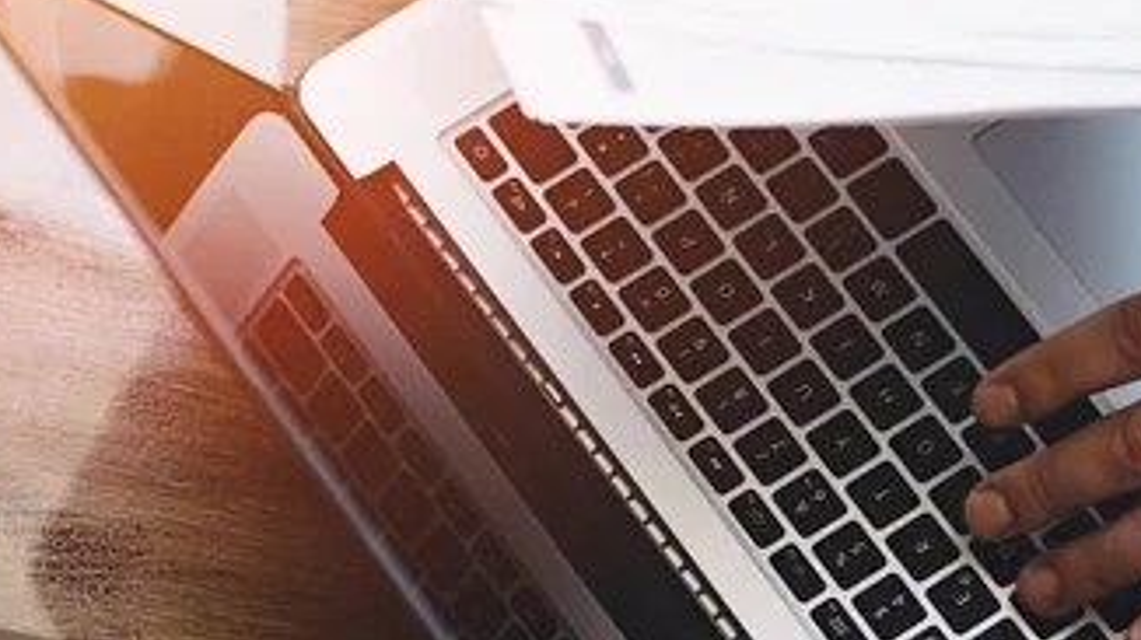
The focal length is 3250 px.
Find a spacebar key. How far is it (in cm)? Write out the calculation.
Position in the image: (967, 295)
Edges: (915, 236), (1016, 351)
Apparent size = sqrt((1016 - 915)**2 + (351 - 236)**2) = 153 px
True size ~ 4.4 cm
Depth = focal length * true size / apparent size = 3250 * 4.4 / 153 = 93.5 cm
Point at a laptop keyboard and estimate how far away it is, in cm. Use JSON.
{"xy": [873, 456], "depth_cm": 91.2}
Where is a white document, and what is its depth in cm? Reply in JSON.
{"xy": [827, 85], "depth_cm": 77.3}
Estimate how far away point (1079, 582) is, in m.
0.890
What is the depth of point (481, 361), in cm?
92.3
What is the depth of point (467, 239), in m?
0.931
